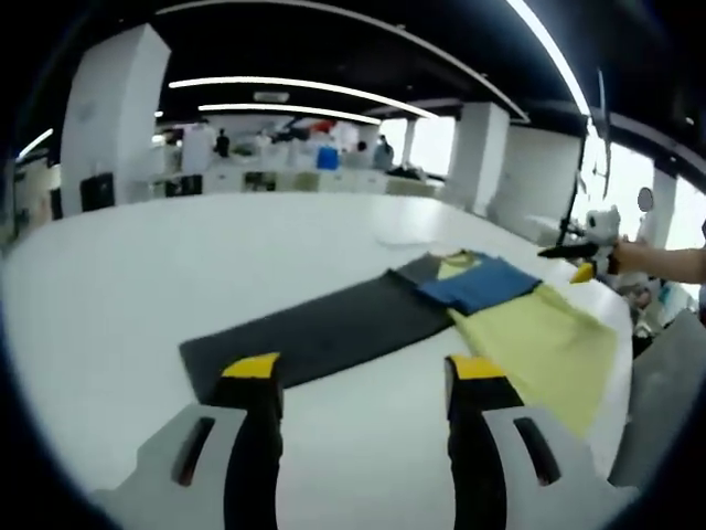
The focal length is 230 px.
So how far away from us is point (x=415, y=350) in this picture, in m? 0.24 m
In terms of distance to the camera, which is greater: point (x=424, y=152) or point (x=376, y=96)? Point (x=424, y=152)
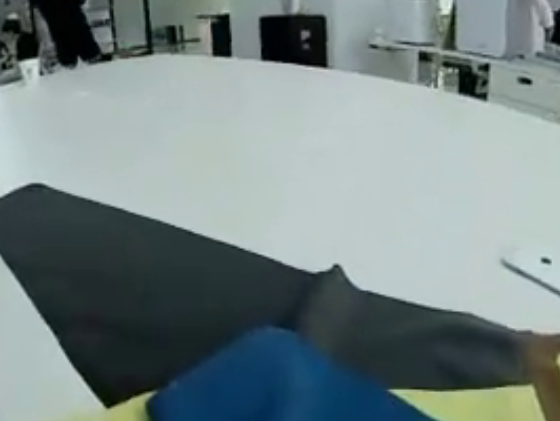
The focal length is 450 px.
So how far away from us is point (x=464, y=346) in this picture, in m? 0.21 m
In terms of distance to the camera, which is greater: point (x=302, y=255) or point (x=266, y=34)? Point (x=266, y=34)
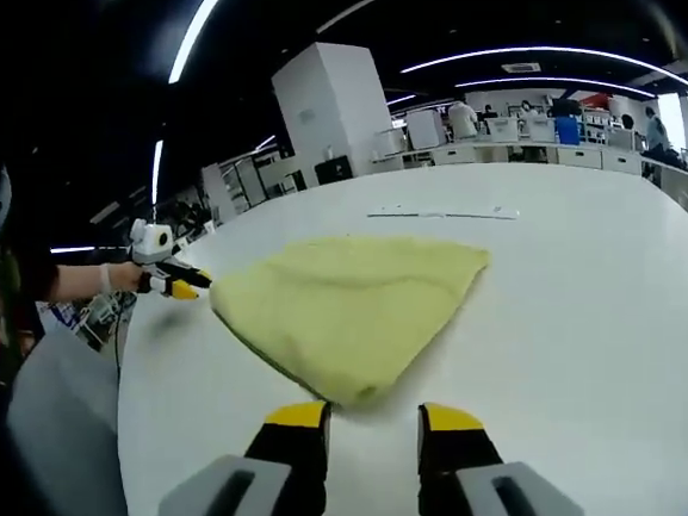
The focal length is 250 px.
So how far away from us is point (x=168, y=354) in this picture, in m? 0.27 m
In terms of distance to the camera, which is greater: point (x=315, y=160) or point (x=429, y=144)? Point (x=315, y=160)
